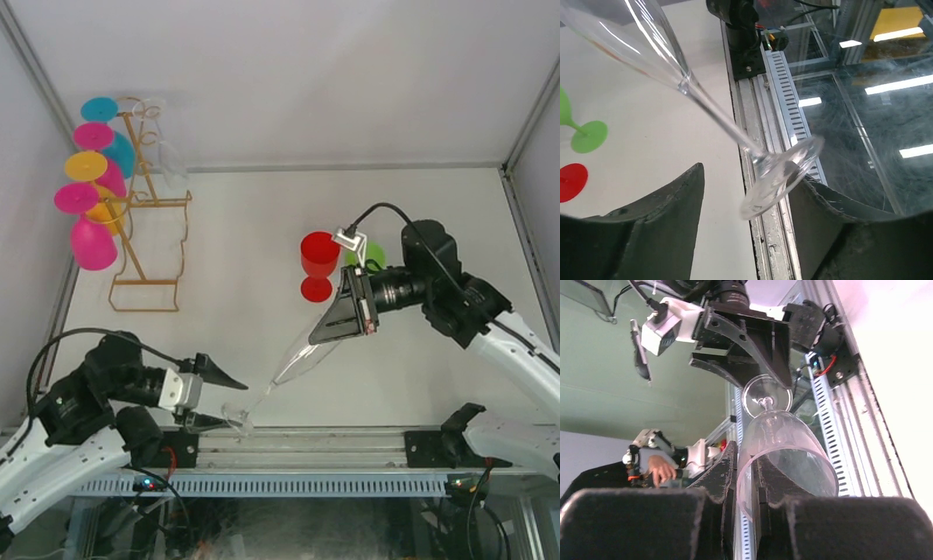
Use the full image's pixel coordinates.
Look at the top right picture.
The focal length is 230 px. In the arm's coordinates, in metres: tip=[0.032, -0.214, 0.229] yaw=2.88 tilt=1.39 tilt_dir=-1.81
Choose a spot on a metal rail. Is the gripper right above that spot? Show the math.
Metal rail: at (761, 117)
Spot straight below the gripper: (764, 223)
Offset right in the image ≈ 0.002 m
Offset up in the image ≈ 0.193 m
Image right, in the arm's axes = (cos(yaw), sin(yaw)) = (cos(2.88), sin(2.88)) = (-0.966, 0.259)
Image up, in the arm's axes = (-sin(yaw), cos(yaw)) = (-0.259, -0.966)
Move = offset right × image right + offset up × image up = 0.002 × (-0.966, 0.259) + 0.193 × (-0.259, -0.966) = (-0.052, -0.186) m
New position = tip + move = (0.032, -0.214) + (-0.052, -0.186) = (-0.020, -0.400) m
Length of the move = √((-0.052)² + (-0.186)²) = 0.193 m
Lined up (within 0.02 m)? 0.193 ≥ 0.02, so no
